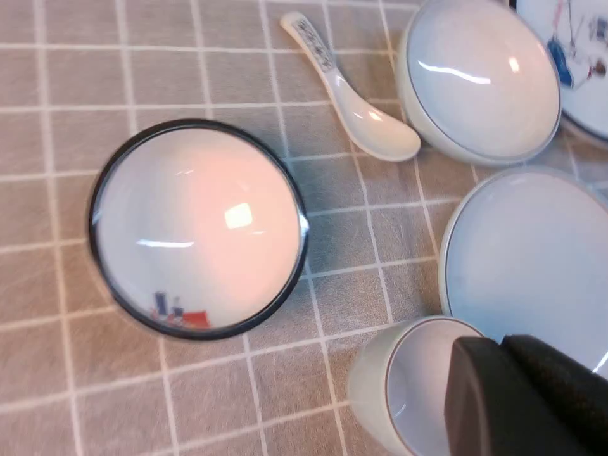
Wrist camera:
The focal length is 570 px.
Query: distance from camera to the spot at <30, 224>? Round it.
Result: ~30 cm.
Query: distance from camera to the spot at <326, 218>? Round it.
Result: ~37 cm.
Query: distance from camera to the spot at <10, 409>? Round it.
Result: ~28 cm.
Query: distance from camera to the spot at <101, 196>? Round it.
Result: ~27 cm.
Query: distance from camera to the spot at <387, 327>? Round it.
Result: ~37 cm.
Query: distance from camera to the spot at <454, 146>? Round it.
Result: ~40 cm.
